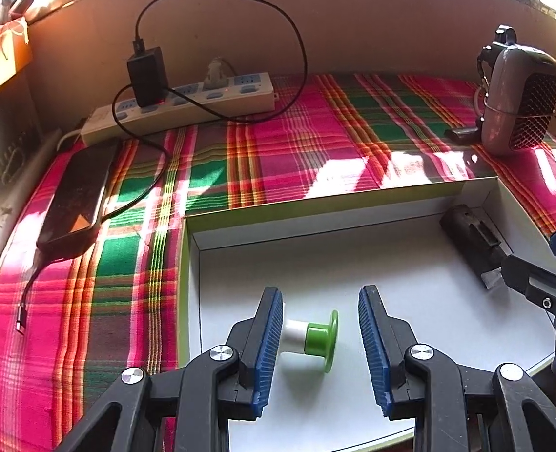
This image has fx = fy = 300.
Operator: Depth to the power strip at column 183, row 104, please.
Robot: About 0.324 metres from the camera.
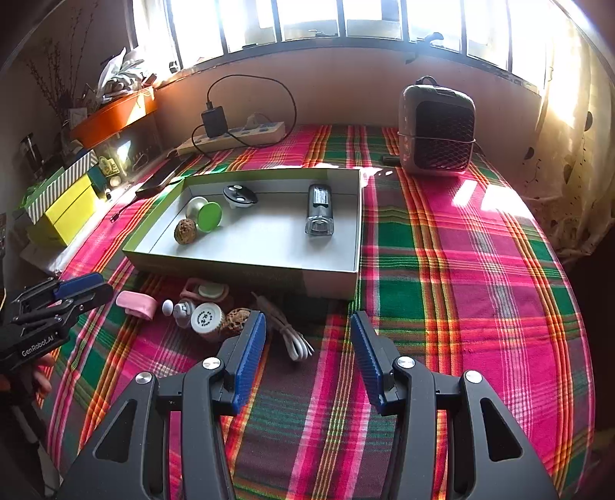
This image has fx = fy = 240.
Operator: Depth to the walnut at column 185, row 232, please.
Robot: About 0.230 metres from the camera.
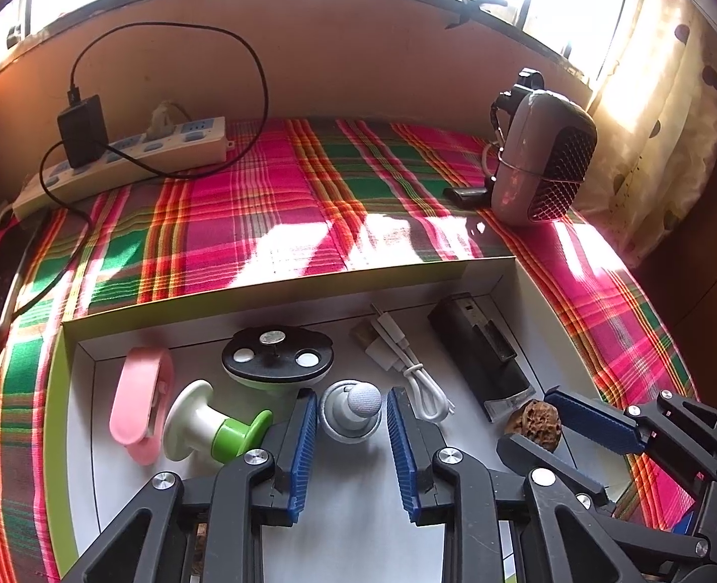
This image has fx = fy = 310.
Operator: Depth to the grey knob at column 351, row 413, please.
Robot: About 0.105 metres from the camera.
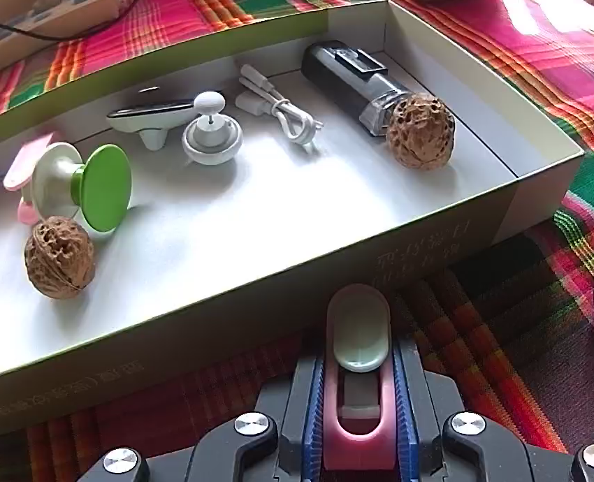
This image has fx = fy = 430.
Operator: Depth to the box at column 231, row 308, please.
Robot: About 0.108 metres from the camera.
